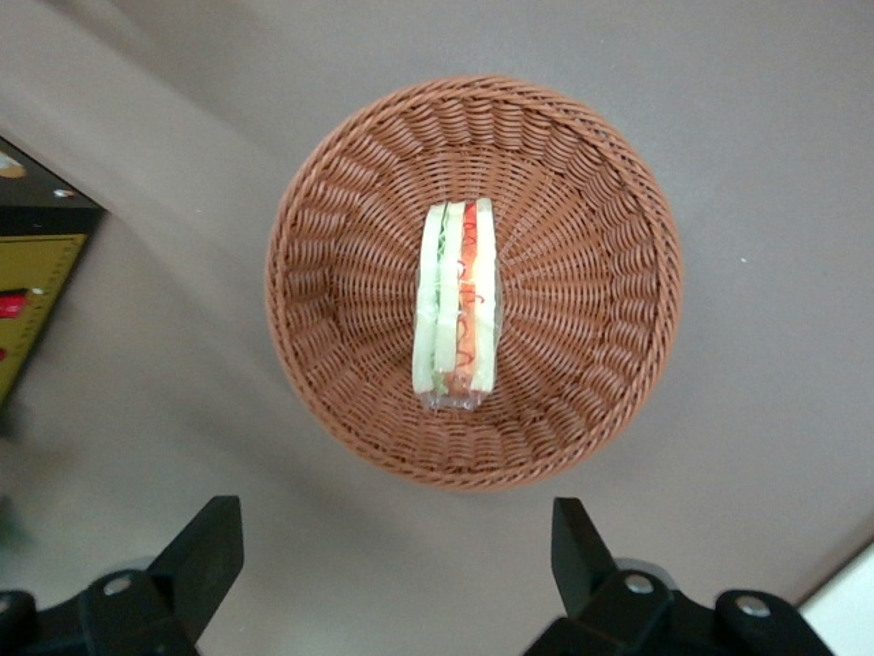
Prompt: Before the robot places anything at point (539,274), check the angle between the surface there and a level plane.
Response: 3 degrees.

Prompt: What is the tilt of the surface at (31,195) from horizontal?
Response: 89 degrees.

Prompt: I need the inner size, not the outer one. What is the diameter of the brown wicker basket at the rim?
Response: 11in.

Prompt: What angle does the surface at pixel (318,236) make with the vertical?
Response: 29 degrees.

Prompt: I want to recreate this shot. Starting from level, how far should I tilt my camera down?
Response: 77 degrees.

